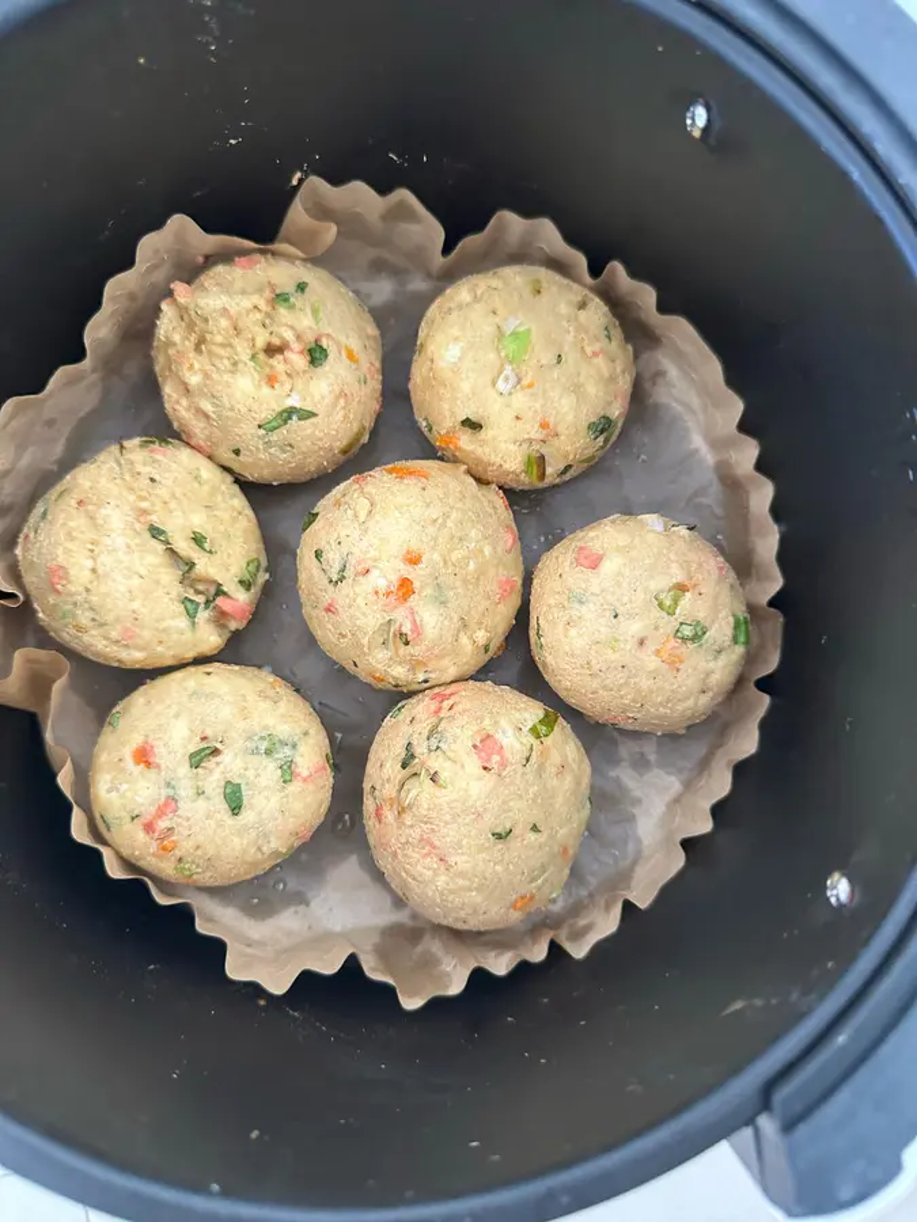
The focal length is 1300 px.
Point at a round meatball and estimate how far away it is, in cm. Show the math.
Position in the image: (143, 557)
Opposite edges: (21, 565), (262, 549)
Apparent size = √((262 - 21)² + (565 - 549)²) = 242 px
Actual size ≈ 5.1 cm
Distance = focal length × actual size / apparent size = 1300 × 5.1 / 242 = 27.4 cm
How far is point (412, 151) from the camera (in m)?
0.275
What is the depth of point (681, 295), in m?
0.285
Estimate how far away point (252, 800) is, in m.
0.271
